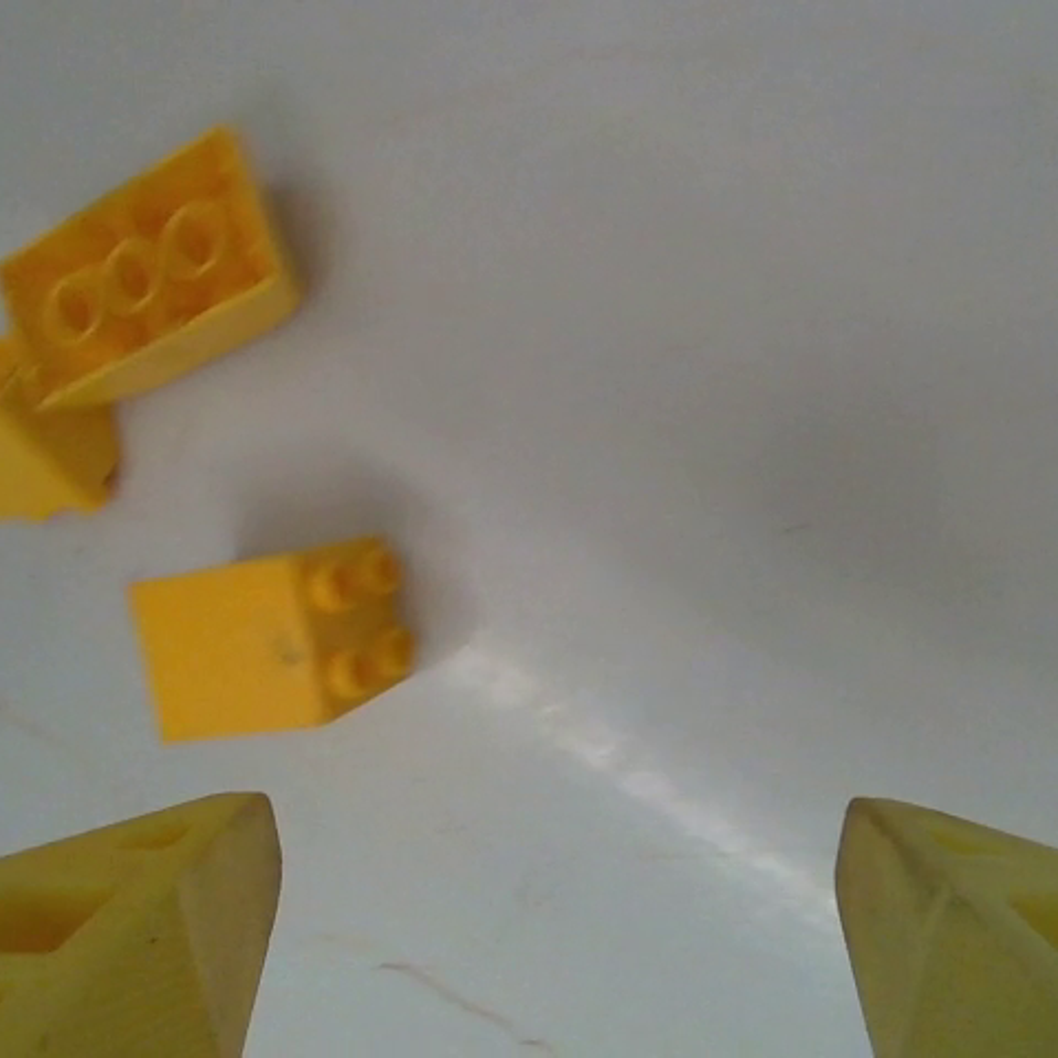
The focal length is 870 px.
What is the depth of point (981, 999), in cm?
6.5
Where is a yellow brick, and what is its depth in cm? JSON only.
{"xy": [18, 461], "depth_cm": 18.1}
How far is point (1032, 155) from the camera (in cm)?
13.6
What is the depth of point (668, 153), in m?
0.154
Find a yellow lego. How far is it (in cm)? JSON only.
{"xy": [166, 274], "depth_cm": 16.5}
